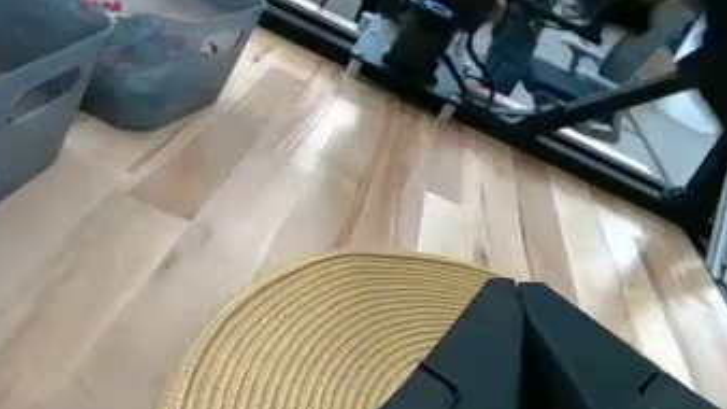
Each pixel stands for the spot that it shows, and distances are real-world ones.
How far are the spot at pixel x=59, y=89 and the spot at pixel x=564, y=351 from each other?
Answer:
Best guess: 13.6 inches.
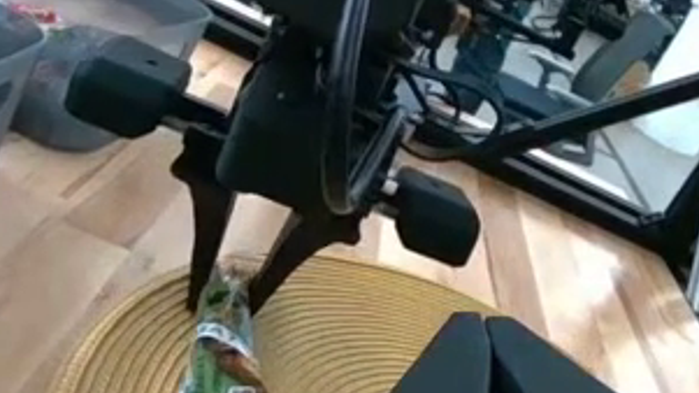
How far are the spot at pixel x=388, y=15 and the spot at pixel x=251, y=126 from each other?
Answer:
Best guess: 2.5 inches.
